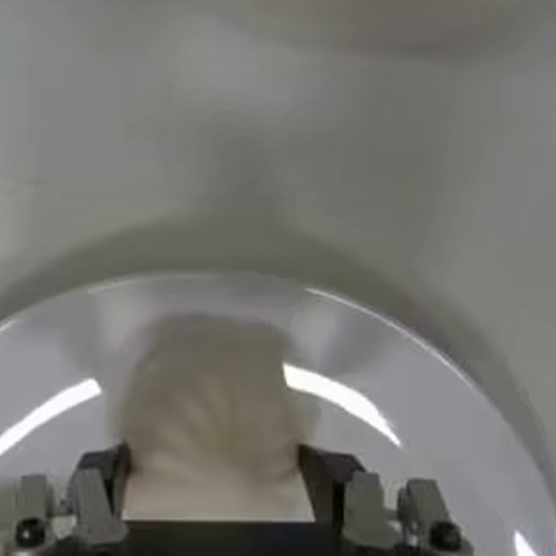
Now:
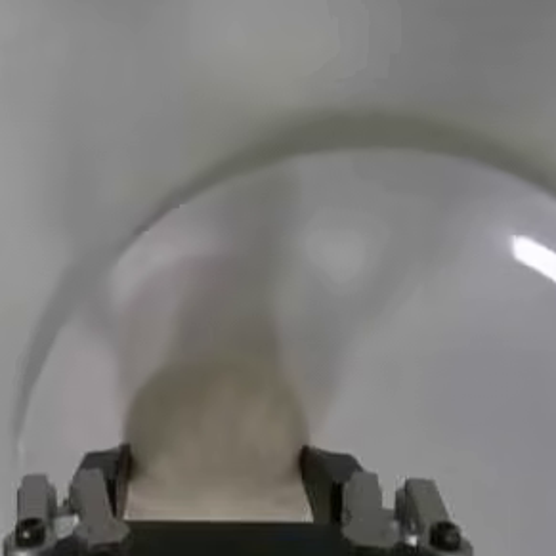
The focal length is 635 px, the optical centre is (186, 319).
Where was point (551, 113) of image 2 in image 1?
[388, 209]
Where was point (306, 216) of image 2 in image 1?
[118, 338]
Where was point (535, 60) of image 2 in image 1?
[370, 152]
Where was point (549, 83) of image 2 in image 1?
[385, 176]
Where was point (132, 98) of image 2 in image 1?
out of view
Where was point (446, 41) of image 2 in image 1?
[273, 133]
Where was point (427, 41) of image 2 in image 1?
[252, 134]
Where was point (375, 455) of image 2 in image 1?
out of view
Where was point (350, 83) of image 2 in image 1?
[170, 182]
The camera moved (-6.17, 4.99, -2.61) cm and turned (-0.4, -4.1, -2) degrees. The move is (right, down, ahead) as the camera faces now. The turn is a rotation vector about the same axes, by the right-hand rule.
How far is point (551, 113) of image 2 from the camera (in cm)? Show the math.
Match in image 1: (388, 209)
Lens distortion: small
With the camera's turn undone = (388, 209) rotated by (0.4, 4.1, 2) degrees = (444, 210)
Shift in x = 444 - 551 = -107 px
Pixels from centre = 444 - 186 = 258 px
Depth = (focal length × move right - pixels from centre × move ahead) / shift = (635 × (-6.17) - 258 × (-2.61)) / (-107) = (-3917.95 - (-673.38)) / (-107) = -3244.57 / (-107) = 30.3 cm
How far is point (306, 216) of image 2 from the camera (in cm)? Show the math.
Match in image 1: (118, 338)
Lens distortion: small
With the camera's turn undone = (118, 338) rotated by (0.4, 4.1, 2) degrees = (163, 332)
Shift in x = 163 - 306 = -143 px
Pixels from centre = 163 - 186 = -23 px
Depth = (focal length × move right - pixels from centre × move ahead) / shift = (635 × (-6.17) - (-23) × (-2.61)) / (-143) = (-3917.95 - 60.03) / (-143) = -3977.98 / (-143) = 27.8 cm
